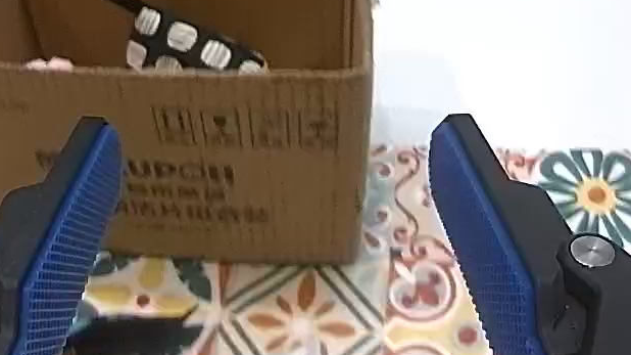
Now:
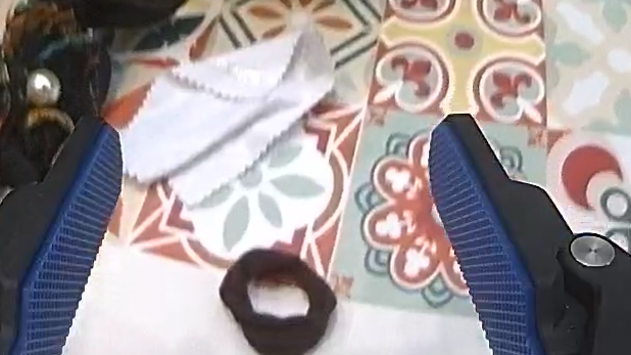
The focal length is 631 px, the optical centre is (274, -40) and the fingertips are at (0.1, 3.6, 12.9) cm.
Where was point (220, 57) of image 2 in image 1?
out of view
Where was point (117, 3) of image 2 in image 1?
[118, 338]
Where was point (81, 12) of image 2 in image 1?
[81, 348]
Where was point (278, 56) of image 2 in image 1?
out of view
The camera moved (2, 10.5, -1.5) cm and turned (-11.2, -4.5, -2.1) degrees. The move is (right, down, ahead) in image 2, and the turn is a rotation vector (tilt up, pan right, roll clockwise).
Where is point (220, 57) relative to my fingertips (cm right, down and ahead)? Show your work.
In image 1: out of view, so can't triangulate
Estimated depth ≈ 32.0 cm
Right of the camera = (x − centre x) × depth ÷ focal length = (220 − 274) × 32.0 ÷ 631 = -2.7 cm
Down from the camera = (y − centre y) × depth ÷ focal length = (57 − (-40)) × 32.0 ÷ 631 = 4.9 cm
Offset = (right, down, depth) − fingertips = (-2.7, 4.9, 32.0) − (0.1, 3.6, 12.9) = (-2.8, 1.3, 19.1) cm
If I closed now, would that point be between the fingertips? no
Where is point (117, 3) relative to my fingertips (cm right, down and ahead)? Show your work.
In image 1: (118, 338)
Lens distortion: too large to triangulate
Estimated depth ≈ 31.2 cm
Right of the camera ≈ -7.9 cm
Down from the camera ≈ 2.2 cm
Offset = (right, down, depth) − fingertips = (-7.9, 2.2, 31.2) − (0.1, 3.6, 12.9) = (-8.0, -1.4, 18.3) cm
If I closed now, would that point be between the fingertips? no
